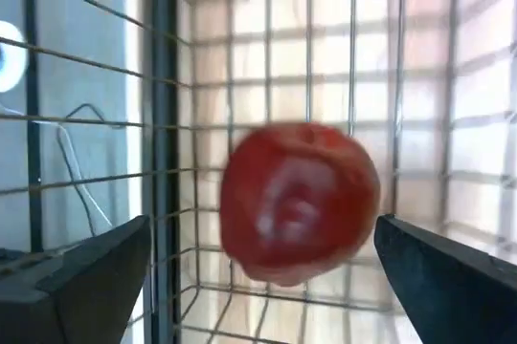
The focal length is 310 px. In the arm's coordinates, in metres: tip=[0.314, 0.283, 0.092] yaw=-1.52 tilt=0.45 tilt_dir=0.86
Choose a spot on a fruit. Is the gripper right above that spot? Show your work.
Fruit: pixel (297, 203)
Going straight down, the gripper lands at: (279, 217)
Offset right in the image ~ 0.006 m
Offset up in the image ~ 0.007 m
Image right, in the arm's axes = (cos(yaw), sin(yaw)) = (cos(-1.52), sin(-1.52)) = (0.051, -0.999)
Image up, in the arm's axes = (-sin(yaw), cos(yaw)) = (0.999, 0.051)
Move = offset right * image right + offset up * image up = 0.006 * (0.051, -0.999) + 0.007 * (0.999, 0.051) = (0.007, -0.006) m
Goal = tip + move = (0.314, 0.283) + (0.007, -0.006) = (0.321, 0.277) m
Distance to move = sqrt(0.007**2 + (-0.006)**2) = 0.009 m
Lined up (within 0.02 m)? 0.009 < 0.02, so yes
